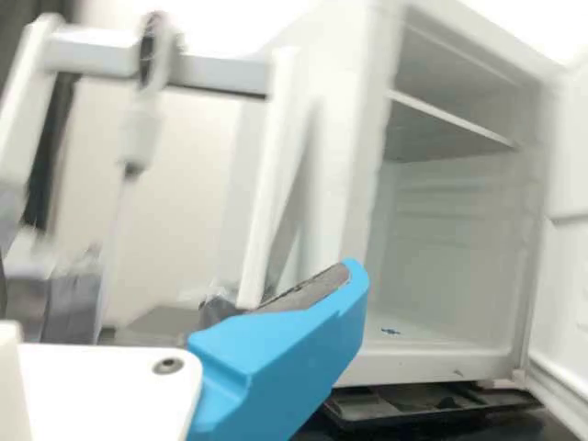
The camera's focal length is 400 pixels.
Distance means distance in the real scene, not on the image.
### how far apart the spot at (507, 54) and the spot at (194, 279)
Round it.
about 93cm

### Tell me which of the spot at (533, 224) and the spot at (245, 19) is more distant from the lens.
the spot at (245, 19)

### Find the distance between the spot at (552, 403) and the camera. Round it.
about 44cm

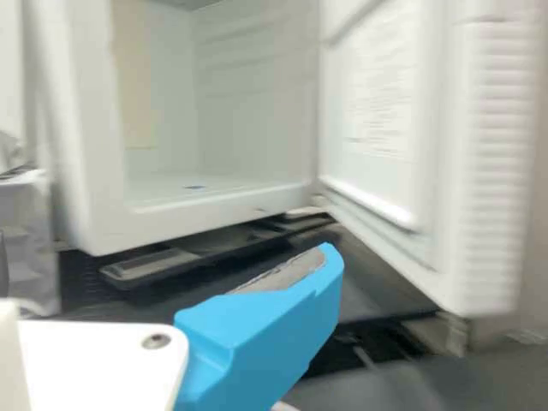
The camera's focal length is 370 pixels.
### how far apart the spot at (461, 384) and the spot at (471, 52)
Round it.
about 18cm

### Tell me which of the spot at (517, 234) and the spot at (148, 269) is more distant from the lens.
the spot at (148, 269)

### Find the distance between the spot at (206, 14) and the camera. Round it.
about 61cm

